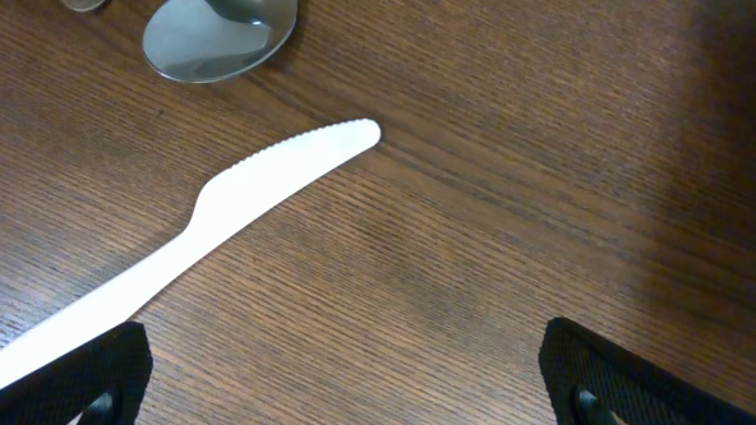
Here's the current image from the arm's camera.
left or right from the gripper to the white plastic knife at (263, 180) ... Left.
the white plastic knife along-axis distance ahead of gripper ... 76 mm.
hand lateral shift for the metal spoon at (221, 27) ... 46 mm to the left.
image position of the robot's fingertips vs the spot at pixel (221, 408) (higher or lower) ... Higher.
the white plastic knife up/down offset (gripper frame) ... 7 mm up.
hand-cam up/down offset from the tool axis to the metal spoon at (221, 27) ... 61 mm up.
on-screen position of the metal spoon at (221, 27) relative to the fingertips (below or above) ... Above.
